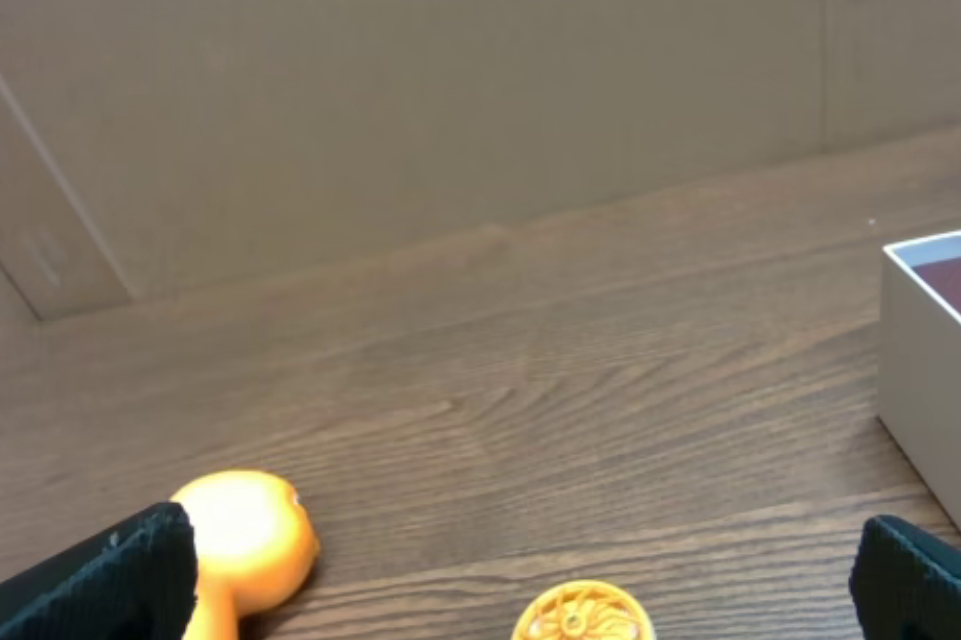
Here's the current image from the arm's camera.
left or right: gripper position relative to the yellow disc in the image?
left
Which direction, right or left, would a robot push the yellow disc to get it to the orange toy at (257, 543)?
left
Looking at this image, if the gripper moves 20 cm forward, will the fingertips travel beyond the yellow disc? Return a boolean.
true
